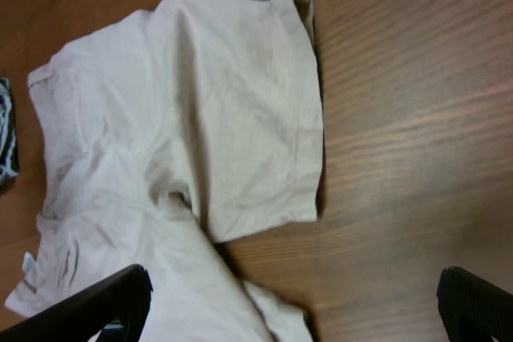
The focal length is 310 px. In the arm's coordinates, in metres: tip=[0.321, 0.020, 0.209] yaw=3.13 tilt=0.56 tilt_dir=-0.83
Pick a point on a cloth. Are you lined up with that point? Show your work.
Cloth: at (177, 101)
Going straight down, the gripper lands at: (384, 199)
Offset right in the picture: about -0.257 m
Offset up in the picture: about 0.112 m
Picture right, in the arm's axes = (cos(yaw), sin(yaw)) = (cos(3.13), sin(3.13)) = (-1.000, 0.012)
Picture up, in the arm's axes = (-sin(yaw), cos(yaw)) = (-0.012, -1.000)
Move = offset right * picture right + offset up * picture up = -0.257 * (-1.000, 0.012) + 0.112 * (-0.012, -1.000) = (0.256, -0.115) m
Target = tip + move = (0.321, 0.020) + (0.256, -0.115) = (0.577, -0.095) m
Length of the move = sqrt(0.256^2 + (-0.115)^2) = 0.281 m
Lined up (within 0.02 m)? 0.281 >= 0.02, so no
